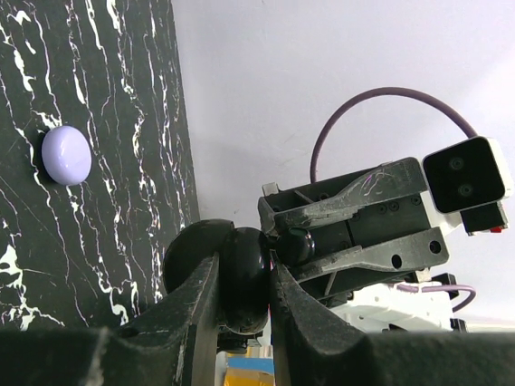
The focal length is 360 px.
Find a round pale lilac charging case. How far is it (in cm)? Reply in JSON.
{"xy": [67, 158], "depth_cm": 28.5}
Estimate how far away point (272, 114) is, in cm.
69.0
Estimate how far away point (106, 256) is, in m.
0.381
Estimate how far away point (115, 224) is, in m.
0.403
